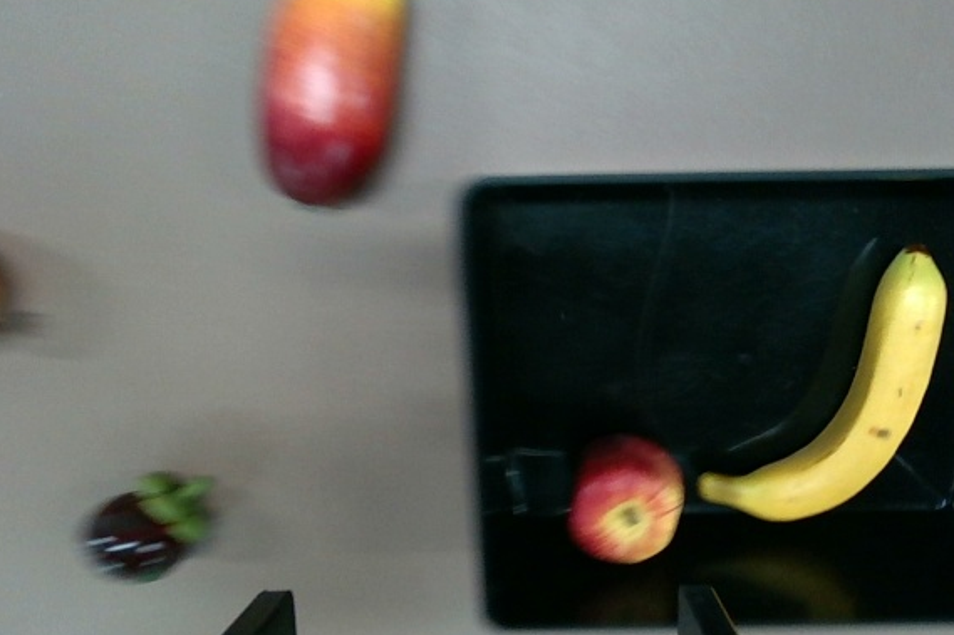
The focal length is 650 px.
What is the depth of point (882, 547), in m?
0.40
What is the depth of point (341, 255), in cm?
38.4
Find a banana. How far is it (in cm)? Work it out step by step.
Location: (825, 471)
Edges: (752, 515), (947, 298)
Size in pixels = √((947 - 752)² + (515 - 298)²) = 292 px
True size ≈ 16.8 cm
Depth = focal length · true size / size in pixels = 650 · 16.8 / 292 = 37.4 cm
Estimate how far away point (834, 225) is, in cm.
37.3
